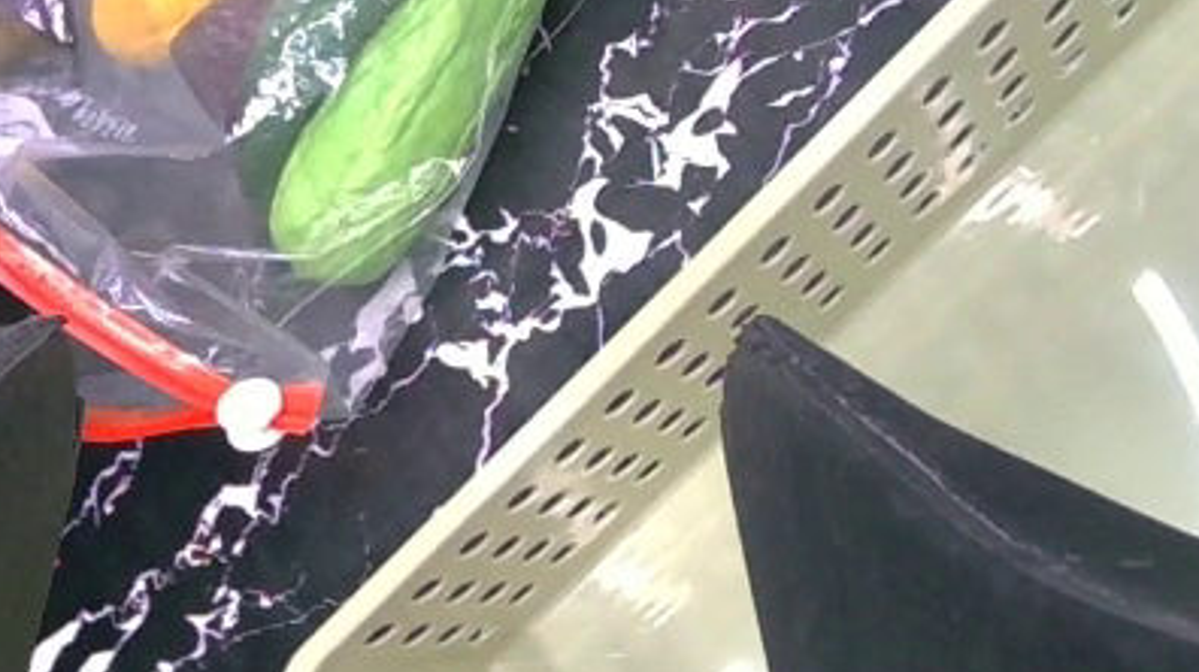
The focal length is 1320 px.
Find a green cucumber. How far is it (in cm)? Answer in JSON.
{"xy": [389, 140], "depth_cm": 35.2}
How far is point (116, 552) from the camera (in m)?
0.411
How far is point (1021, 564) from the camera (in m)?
0.078
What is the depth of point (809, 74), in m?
0.343
